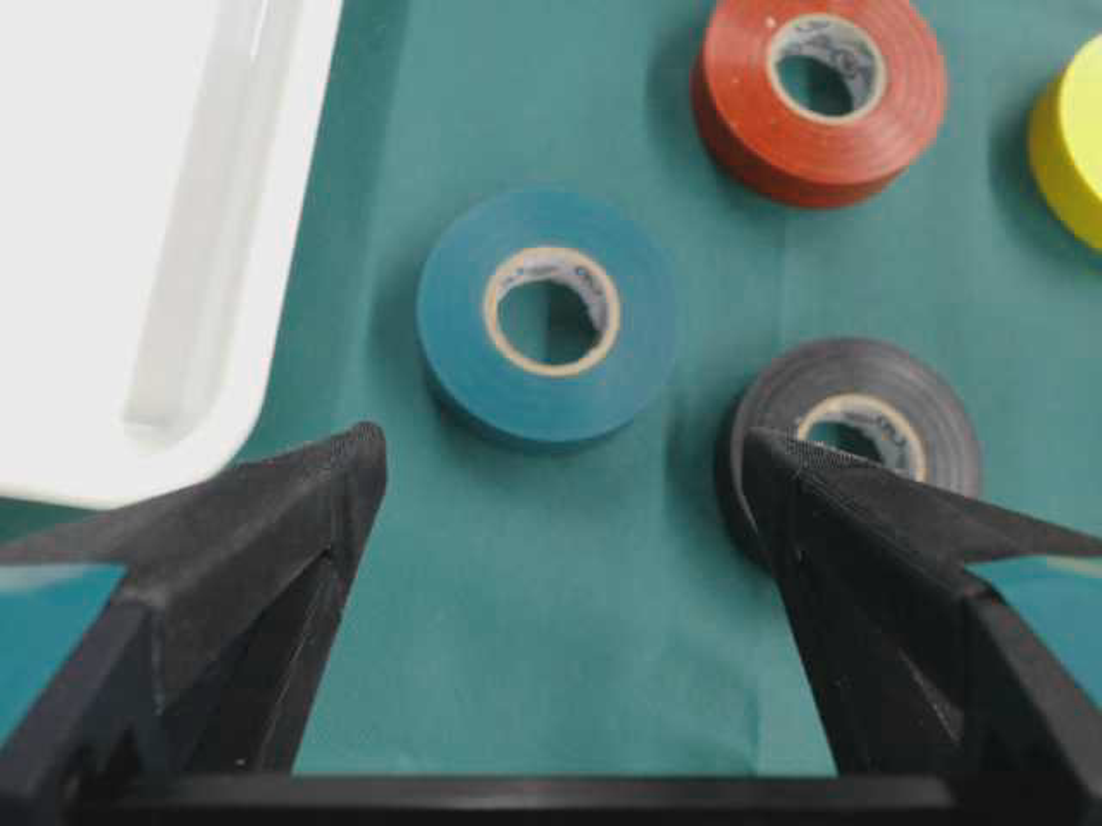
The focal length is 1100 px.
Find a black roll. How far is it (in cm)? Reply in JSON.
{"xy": [853, 370], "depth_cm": 29.8}
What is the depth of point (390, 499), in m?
0.291
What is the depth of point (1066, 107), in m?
0.334
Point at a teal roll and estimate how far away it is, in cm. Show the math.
Pixel: (457, 326)
Edge pixels: (415, 304), (676, 330)
Span in the image = √((676 - 415)² + (330 - 304)²) = 262 px
Real span ≈ 7.0 cm
Distance from the camera = focal length · real span / span in the image = 1100 · 7.0 / 262 = 29.4 cm
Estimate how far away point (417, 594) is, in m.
0.285
